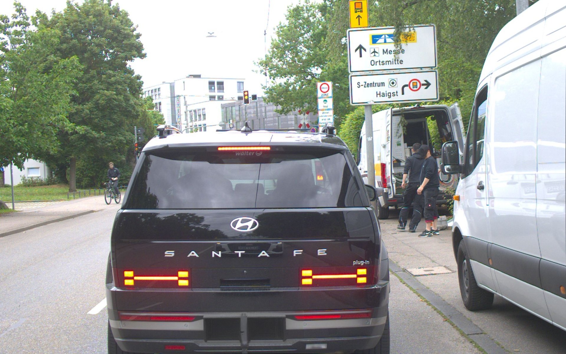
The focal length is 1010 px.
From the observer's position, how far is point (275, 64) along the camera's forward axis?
206ft

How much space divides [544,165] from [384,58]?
16.3 meters

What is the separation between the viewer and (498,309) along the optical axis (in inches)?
375

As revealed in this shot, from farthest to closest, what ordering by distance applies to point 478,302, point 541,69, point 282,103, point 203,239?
point 282,103, point 478,302, point 541,69, point 203,239

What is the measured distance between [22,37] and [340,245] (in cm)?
3133

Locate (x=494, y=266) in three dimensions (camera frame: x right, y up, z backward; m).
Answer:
(1.77, -0.77, -8.39)

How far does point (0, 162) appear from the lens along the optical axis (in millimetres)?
34297

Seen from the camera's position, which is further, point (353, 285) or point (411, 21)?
point (411, 21)

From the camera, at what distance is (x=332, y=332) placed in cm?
600

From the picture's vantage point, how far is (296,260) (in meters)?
6.02

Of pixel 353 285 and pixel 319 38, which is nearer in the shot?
pixel 353 285

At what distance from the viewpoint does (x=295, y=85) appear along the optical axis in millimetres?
64035

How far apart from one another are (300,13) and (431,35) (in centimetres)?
3955

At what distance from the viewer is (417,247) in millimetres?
16786

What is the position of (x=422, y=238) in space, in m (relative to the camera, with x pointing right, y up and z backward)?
(2.62, -1.19, -18.66)

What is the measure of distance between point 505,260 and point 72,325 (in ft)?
13.2

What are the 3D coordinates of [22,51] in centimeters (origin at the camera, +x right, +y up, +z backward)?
(-908, 425, -3544)

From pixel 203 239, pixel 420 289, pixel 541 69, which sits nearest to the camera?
pixel 203 239

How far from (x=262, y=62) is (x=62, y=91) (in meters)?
28.0

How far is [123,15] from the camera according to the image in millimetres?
60834

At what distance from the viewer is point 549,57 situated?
22.2ft

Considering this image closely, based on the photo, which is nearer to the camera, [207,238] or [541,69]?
[207,238]

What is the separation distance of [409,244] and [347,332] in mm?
11775
